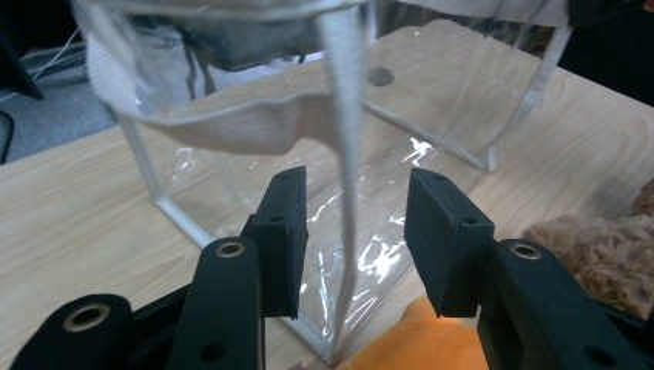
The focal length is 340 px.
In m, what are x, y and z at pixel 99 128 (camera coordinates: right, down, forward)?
(-0.880, -0.220, 1.286)

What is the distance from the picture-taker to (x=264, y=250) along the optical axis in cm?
7.6

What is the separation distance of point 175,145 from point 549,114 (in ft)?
1.436

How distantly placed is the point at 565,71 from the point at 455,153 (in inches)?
10.98

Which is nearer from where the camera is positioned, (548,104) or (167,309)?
(167,309)

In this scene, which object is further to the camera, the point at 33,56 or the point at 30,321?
the point at 33,56

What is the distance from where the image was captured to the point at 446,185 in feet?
0.299

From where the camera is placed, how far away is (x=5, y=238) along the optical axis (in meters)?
0.264

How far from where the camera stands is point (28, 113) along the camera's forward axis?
1333mm

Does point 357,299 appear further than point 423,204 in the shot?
Yes

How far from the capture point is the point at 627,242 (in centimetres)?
18.1

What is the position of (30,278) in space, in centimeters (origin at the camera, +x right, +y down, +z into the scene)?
(-21.7, 6.8, 24.3)

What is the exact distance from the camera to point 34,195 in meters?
0.294

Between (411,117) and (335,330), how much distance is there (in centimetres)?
25.9

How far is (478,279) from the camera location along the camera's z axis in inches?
2.91

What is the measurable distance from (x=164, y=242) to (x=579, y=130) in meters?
0.457

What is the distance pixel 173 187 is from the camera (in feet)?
1.007
